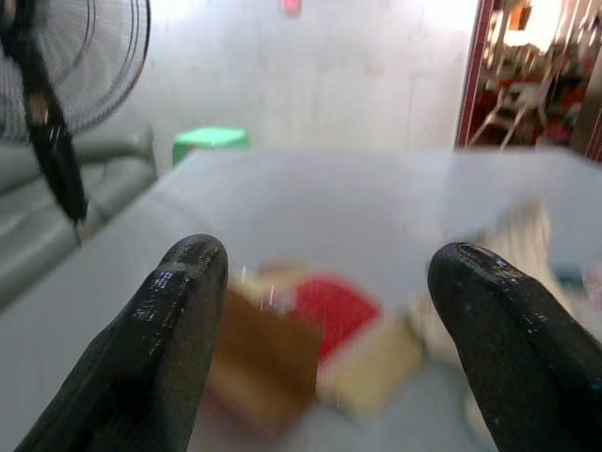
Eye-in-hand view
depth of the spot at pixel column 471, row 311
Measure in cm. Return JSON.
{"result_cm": 8.2}
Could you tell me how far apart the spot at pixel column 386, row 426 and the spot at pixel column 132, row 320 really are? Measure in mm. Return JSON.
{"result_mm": 186}
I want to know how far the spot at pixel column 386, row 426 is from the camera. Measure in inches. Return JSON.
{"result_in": 8.2}
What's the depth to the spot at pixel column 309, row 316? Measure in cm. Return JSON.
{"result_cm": 27.1}
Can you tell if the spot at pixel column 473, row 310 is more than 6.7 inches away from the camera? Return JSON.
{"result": false}
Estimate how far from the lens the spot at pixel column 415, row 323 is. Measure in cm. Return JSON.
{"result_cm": 26.1}
